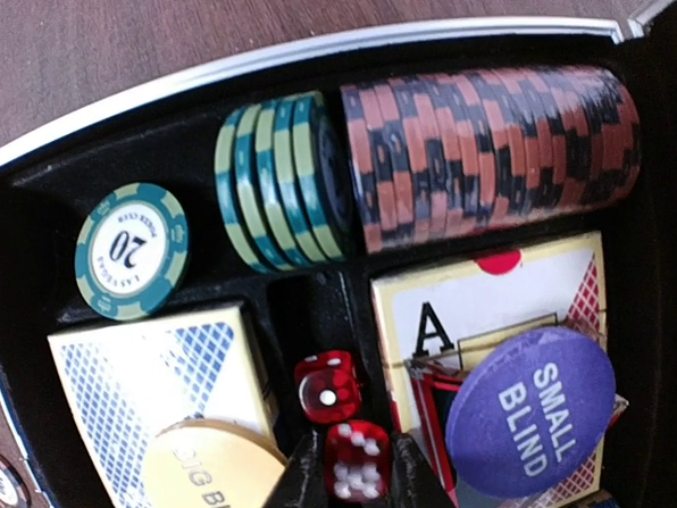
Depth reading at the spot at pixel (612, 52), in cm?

7.6

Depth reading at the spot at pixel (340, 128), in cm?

7.7

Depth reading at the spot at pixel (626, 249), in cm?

8.3

